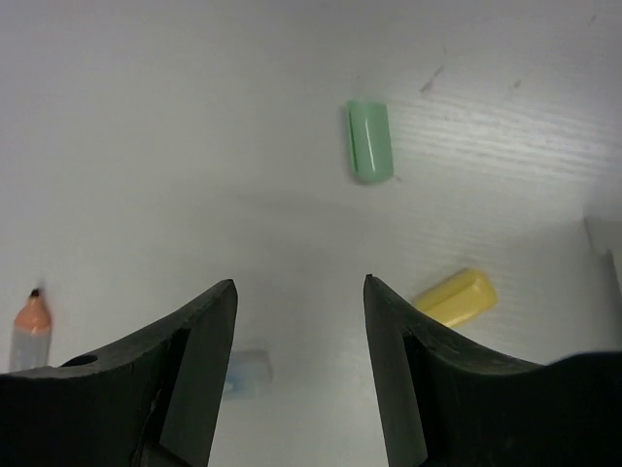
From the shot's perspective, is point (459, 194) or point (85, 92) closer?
point (459, 194)

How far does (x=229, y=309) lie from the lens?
13.9cm

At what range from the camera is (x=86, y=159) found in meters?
0.246

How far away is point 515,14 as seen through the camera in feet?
0.623

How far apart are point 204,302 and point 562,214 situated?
7.28 inches

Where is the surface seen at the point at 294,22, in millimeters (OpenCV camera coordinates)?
(-10, -118, 210)

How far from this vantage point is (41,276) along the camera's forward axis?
0.266 metres

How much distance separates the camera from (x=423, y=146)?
0.678 feet

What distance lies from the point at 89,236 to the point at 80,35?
0.126 m

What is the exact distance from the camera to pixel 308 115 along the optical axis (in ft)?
0.708

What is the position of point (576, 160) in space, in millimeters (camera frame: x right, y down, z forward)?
(134, -39, 193)

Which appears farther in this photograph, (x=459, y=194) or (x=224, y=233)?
(x=224, y=233)

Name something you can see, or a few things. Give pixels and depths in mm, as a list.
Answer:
- mint cap [370,141]: 203 mm
- yellow cap [454,298]: 203 mm

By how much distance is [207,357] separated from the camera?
11.0 cm

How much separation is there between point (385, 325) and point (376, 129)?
125 mm

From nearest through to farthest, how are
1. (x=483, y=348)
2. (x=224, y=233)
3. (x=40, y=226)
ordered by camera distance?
(x=483, y=348) → (x=224, y=233) → (x=40, y=226)

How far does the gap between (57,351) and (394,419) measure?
0.270 m

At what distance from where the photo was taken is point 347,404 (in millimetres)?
235
